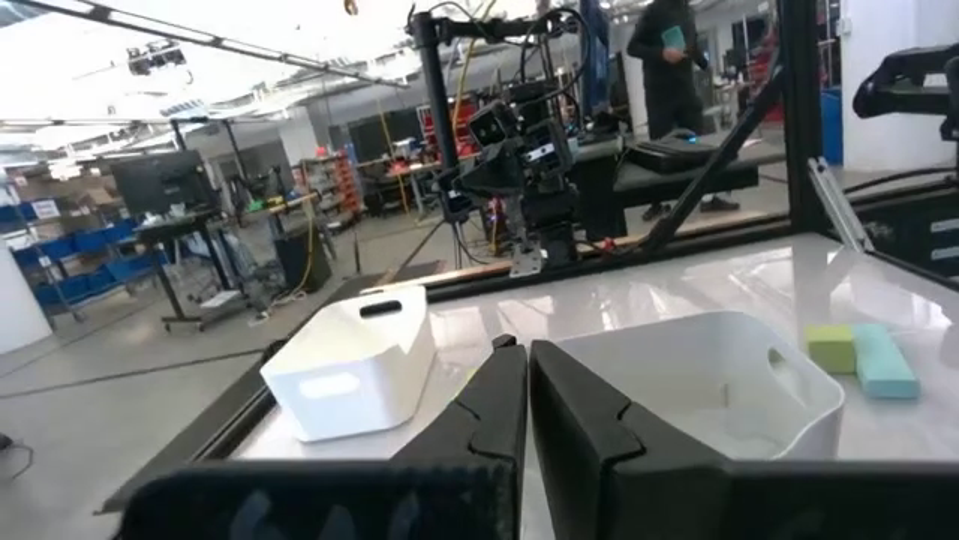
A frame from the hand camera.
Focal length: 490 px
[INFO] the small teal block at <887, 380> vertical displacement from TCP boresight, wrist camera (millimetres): down 120
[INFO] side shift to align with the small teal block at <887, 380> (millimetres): right 259
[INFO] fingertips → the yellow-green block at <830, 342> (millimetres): 371
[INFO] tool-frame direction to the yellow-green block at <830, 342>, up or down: down
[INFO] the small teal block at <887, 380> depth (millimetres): 320
